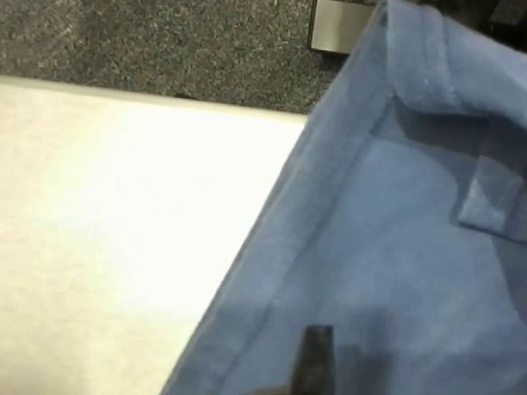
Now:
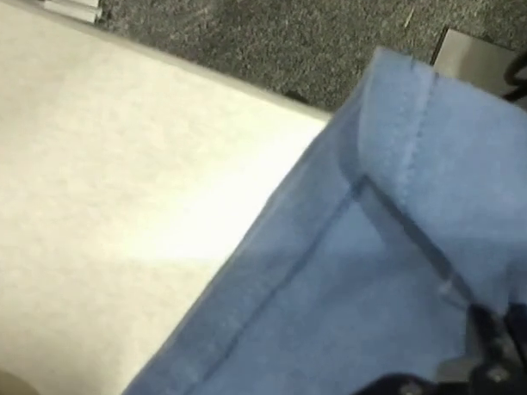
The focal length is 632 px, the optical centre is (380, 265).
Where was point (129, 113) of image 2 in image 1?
[32, 146]
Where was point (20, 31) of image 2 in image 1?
out of view
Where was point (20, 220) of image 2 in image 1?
out of view
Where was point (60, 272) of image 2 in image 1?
[5, 312]
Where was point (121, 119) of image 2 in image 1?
[26, 154]
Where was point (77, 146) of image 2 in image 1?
out of view
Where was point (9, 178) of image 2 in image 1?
out of view
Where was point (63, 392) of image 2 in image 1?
out of view
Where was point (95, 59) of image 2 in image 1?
out of view
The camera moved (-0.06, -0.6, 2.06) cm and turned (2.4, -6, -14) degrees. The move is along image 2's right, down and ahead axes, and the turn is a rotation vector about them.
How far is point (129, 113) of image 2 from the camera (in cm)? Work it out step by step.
Same point in image 1: (32, 146)
Lens distortion: small
Corrected for the turn = (32, 146) rotated by (-2.4, 6, 14) degrees = (149, 110)
Disparity in x = 149 - 129 = 20 px
Pixels from centre = 149 - 380 = -231 px
Depth = (focal length × move right - pixels from centre × move ahead) / disparity = (632 × (-0.06) - (-231) × 2.06) / 20 = (-37.92 - (-475.86)) / 20 = 437.94 / 20 = 21.9 cm
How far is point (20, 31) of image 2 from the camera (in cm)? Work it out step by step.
Same point in image 1: out of view, so can't triangulate
Depth ≈ 21.6 cm
